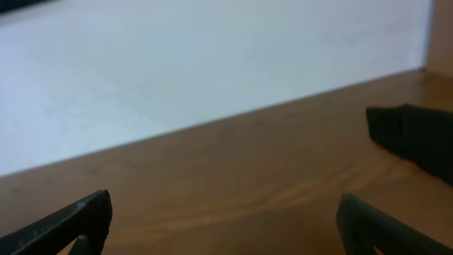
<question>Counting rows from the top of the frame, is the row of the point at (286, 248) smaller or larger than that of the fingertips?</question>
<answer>larger</answer>
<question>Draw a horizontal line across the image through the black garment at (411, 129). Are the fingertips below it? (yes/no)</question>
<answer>yes</answer>
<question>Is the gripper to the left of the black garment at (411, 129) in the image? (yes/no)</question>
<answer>yes</answer>
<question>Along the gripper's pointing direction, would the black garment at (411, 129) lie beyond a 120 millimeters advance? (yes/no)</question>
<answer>yes</answer>
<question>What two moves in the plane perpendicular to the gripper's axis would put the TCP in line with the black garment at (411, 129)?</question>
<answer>308 millimeters right, 90 millimeters down</answer>
